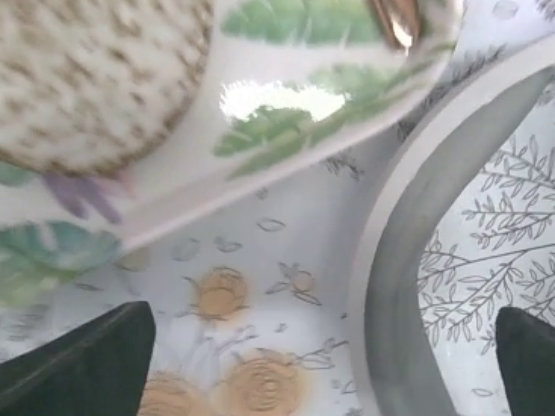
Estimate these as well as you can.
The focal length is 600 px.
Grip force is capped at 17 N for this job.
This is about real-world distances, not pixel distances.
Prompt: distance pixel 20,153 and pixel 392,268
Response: 121 mm

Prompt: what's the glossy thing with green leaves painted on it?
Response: It looks like a pale tray or platter with a leaf pattern.

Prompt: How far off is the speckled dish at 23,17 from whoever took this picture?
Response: 193 mm

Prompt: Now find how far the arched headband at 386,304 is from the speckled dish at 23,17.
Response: 143 mm

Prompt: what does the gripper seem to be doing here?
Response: It seems to be moving in over a curved pale band, with its jaws open, probably to pick it up.

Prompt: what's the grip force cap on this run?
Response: The grip force cap is 17 N.

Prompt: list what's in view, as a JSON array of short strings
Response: ["speckled round dish", "leaf-patterned tray", "shiny copper-coloured item", "curved pale band", "floral-print cloth or surface", "dark gripper fingers"]

